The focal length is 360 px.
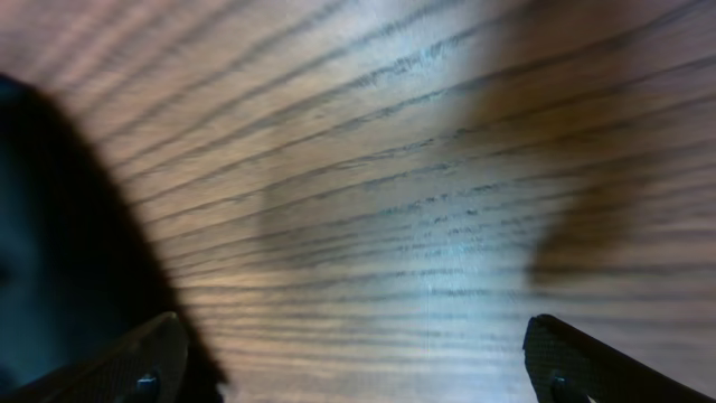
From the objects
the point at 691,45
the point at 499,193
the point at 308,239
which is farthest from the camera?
the point at 308,239

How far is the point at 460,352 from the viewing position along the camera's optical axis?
0.409 ft

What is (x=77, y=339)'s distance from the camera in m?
0.149

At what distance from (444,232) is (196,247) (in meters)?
0.095

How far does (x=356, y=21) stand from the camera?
0.087 m

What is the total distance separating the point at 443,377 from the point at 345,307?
0.147 ft

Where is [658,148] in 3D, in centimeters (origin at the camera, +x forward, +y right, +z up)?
(8.1, 6.8, 1.2)

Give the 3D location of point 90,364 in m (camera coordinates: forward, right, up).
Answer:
(0.064, -0.048, -0.029)

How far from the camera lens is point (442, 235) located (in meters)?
0.107

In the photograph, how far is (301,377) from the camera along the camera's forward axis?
158 millimetres

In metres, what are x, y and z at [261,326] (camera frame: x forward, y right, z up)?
(0.150, -0.039, -0.052)

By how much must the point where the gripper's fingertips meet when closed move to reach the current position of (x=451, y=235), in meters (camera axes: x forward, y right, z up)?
(0.011, 0.028, 0.024)

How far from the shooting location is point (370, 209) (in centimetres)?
11.0

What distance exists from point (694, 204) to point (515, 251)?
0.041 m

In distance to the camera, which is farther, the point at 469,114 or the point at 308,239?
the point at 308,239

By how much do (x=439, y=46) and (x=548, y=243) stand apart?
0.060m

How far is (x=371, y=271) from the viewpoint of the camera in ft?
0.394

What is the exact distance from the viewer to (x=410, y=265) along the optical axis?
115 millimetres

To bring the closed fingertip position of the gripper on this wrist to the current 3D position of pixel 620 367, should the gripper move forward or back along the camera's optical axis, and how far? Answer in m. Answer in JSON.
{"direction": "back", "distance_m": 0.031}

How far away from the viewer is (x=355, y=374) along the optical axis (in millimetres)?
146

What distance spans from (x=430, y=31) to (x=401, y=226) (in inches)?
2.11

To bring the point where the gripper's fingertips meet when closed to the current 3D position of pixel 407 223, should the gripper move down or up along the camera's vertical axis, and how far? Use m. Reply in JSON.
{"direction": "up", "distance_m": 0.028}

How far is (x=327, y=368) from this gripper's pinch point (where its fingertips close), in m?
0.066

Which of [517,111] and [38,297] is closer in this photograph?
[517,111]

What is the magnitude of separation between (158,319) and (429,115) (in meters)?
0.082

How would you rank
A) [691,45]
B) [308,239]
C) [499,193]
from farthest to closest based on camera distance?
[308,239] > [499,193] > [691,45]
